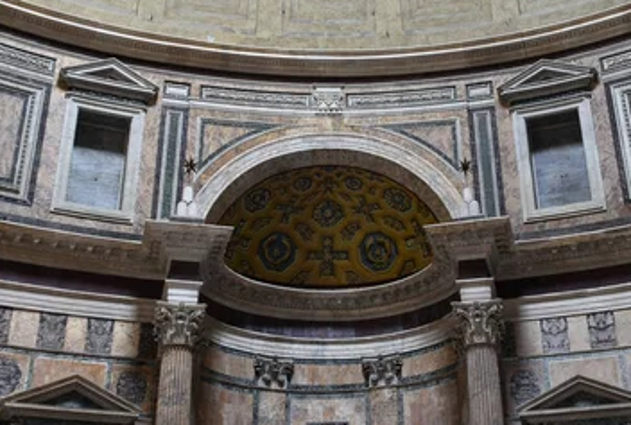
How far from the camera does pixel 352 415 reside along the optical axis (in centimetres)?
1919

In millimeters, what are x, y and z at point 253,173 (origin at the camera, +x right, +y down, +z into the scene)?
(-1309, -839, 19233)

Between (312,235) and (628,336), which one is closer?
(628,336)

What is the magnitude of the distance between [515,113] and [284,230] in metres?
5.68

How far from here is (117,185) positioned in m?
18.8

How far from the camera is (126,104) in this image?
1915 cm

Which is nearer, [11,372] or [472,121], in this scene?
[11,372]

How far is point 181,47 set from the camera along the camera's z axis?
19740 mm

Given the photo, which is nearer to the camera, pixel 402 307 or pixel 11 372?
pixel 11 372

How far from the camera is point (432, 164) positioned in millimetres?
19181

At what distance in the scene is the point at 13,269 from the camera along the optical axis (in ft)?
55.6

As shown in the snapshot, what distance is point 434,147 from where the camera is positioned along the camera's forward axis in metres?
19.4

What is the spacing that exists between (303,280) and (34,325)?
6.08 m

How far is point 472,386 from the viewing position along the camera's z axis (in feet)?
53.2

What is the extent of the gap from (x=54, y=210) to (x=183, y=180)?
8.61 feet

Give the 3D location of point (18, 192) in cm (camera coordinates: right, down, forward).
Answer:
(-574, -39, 1763)

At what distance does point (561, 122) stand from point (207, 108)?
24.9 feet

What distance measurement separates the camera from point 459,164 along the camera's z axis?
19.0 m

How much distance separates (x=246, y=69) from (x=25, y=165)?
17.3 ft

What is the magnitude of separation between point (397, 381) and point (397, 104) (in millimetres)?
5973

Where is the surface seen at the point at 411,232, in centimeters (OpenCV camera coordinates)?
(210, 43, 1987)
